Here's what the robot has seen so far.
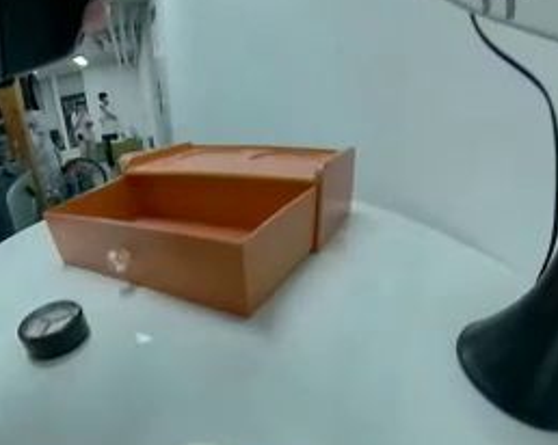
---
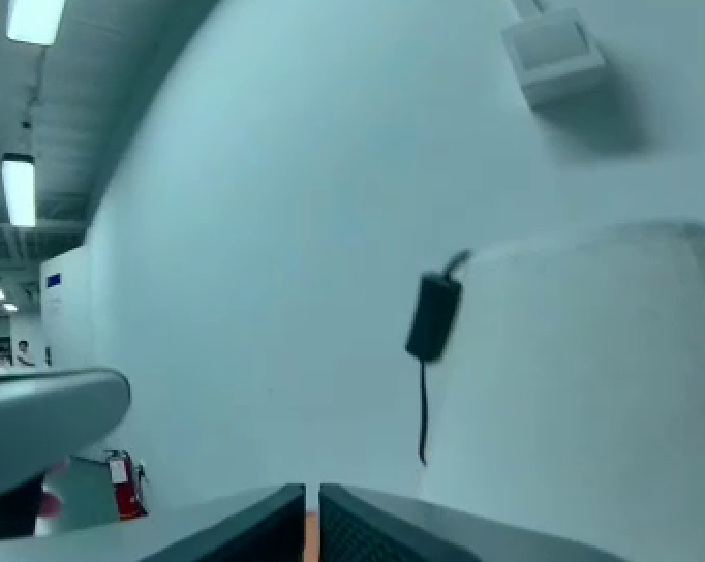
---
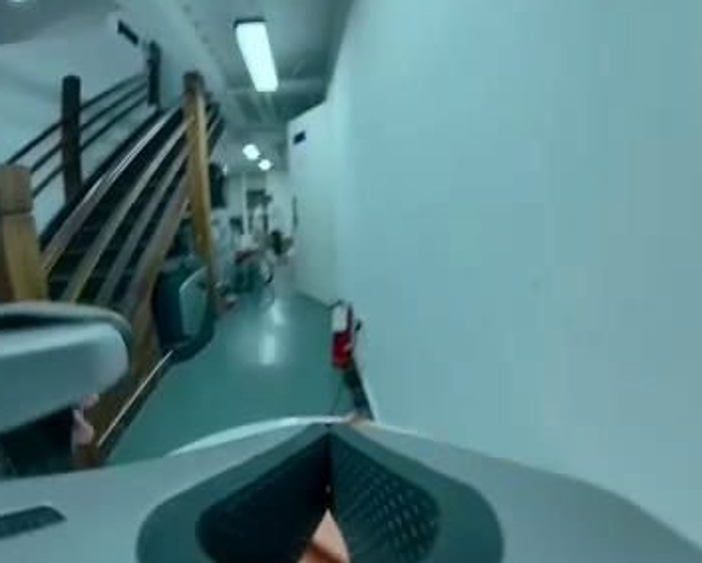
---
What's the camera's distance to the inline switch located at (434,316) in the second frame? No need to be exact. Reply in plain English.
The depth is 20 centimetres.
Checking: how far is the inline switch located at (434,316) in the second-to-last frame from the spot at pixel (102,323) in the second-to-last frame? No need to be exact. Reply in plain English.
225 centimetres or so.
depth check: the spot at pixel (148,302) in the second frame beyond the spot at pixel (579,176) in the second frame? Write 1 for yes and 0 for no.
1
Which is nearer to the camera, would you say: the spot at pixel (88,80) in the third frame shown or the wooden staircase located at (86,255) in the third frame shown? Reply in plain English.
Looks like the wooden staircase located at (86,255) in the third frame shown.
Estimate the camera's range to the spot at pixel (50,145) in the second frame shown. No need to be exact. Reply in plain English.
Estimated at 157 centimetres.
